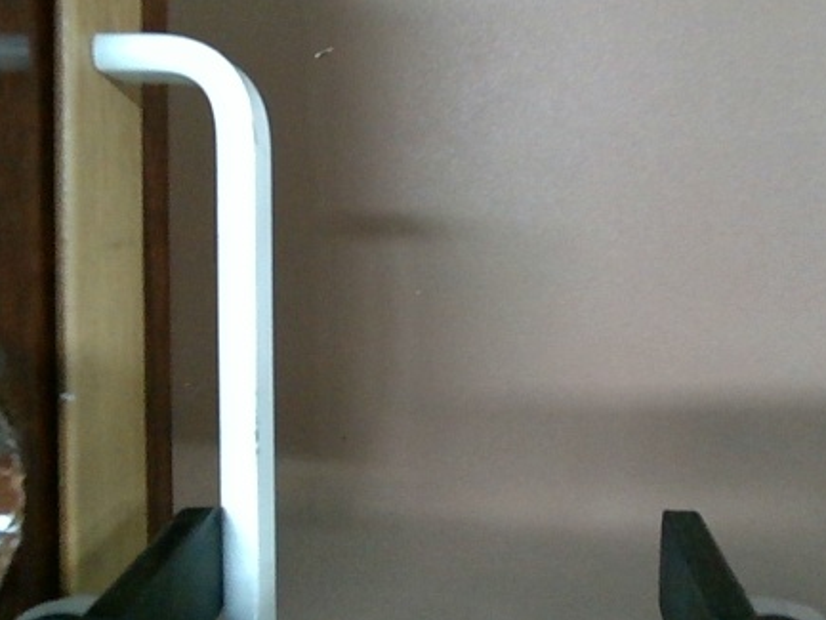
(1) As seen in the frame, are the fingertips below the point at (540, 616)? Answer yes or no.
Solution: No.
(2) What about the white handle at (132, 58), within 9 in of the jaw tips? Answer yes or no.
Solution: Yes.
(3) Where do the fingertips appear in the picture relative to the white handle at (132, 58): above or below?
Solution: Below.
